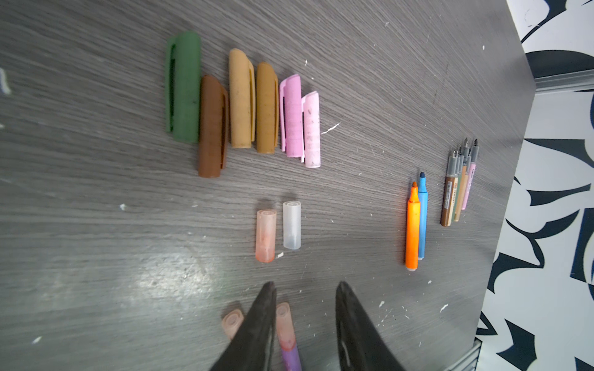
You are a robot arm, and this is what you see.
Is it the case that the spot at (148, 13) is closer to the camera than the spot at (414, 337)?

Yes

Please estimate how far the spot at (102, 19) lies from the spot at (414, 337). (in centimetres) Reply in plain English.

The spot at (102, 19) and the spot at (414, 337) sit about 51.7 centimeters from each other.

camera-to-spot at (343, 261) minus camera-to-spot at (107, 300)? (in centimetres) Reply in plain English.

The camera's distance to the spot at (343, 261) is greater than its distance to the spot at (107, 300) by 11.0 centimeters.

What depth does the camera see the spot at (107, 258) at? (in centimetres) Reply in plain English.

The scene depth at the spot at (107, 258) is 12.0 centimeters.

